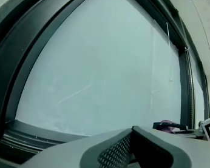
- the spot at pixel (136, 16) vs the spot at pixel (148, 125) depth delta: 10.3 centimeters
- d(the spot at pixel (90, 13), the spot at pixel (136, 16)): 29.3 centimeters
- distance from camera to the spot at pixel (46, 92): 19.5 centimeters
- which farther the spot at pixel (148, 91) or the spot at pixel (203, 66): the spot at pixel (203, 66)
- the spot at pixel (125, 127) camera range: 26.8 centimeters
